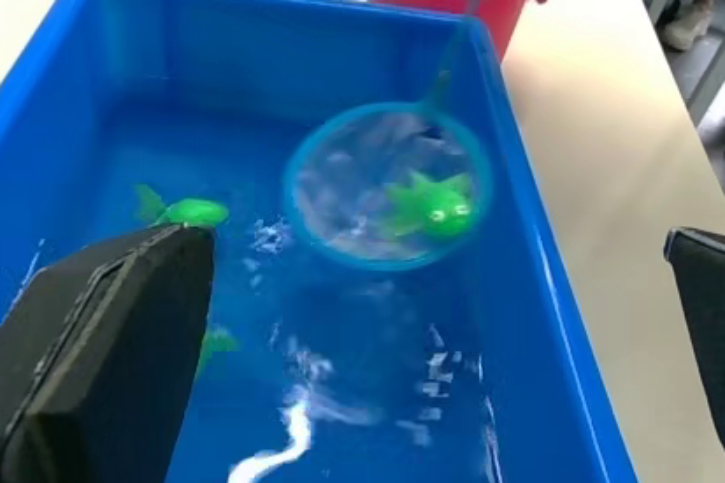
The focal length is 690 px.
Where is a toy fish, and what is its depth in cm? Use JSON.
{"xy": [436, 209], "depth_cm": 26.5}
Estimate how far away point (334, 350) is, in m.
0.253
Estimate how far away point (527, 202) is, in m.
0.233
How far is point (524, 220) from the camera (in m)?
0.229
